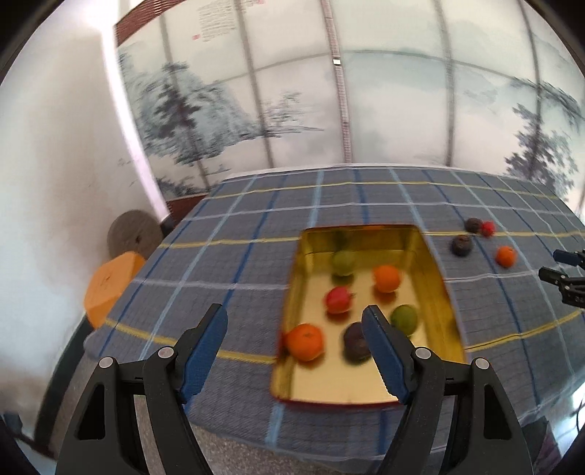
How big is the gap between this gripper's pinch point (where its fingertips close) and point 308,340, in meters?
0.096

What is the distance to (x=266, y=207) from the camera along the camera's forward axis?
19.75 inches

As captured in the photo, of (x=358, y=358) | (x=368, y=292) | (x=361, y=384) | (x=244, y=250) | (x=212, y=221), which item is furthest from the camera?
(x=212, y=221)

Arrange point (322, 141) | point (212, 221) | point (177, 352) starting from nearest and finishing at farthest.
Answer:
point (177, 352), point (212, 221), point (322, 141)

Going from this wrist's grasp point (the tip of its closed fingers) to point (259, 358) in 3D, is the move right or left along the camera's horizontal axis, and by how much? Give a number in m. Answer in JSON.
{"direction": "left", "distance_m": 0.038}

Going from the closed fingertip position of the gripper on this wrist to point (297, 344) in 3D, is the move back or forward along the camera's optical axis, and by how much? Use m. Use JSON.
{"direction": "forward", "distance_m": 0.076}

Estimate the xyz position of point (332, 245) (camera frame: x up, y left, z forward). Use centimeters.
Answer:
(0.3, -5.8, 33.4)

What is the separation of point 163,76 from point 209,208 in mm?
1171

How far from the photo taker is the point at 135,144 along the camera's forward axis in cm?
124.1

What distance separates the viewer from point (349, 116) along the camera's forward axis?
0.817m

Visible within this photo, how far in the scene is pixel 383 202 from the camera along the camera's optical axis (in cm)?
44.2

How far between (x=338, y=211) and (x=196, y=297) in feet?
1.010

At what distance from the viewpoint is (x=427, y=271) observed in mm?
256

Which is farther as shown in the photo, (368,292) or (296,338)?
(368,292)

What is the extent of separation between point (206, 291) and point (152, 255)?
217mm

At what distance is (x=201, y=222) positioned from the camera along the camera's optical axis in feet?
1.651

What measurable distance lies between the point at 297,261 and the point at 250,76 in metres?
1.144

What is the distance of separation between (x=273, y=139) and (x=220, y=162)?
39.3 centimetres

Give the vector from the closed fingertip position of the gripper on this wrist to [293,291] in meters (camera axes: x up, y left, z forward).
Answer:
(-0.016, 0.000, 0.123)

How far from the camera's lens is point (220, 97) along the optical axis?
3.327 feet

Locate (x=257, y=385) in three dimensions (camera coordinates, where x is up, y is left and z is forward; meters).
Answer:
(-0.146, 0.038, 0.204)

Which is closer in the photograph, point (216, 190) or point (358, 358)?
point (358, 358)

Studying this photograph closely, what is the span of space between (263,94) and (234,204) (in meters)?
0.808

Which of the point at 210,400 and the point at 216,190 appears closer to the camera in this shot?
the point at 210,400

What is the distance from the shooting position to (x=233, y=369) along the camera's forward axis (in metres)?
0.222

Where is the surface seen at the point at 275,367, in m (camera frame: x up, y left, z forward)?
(-0.103, 0.015, 0.174)

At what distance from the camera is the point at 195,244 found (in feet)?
1.416
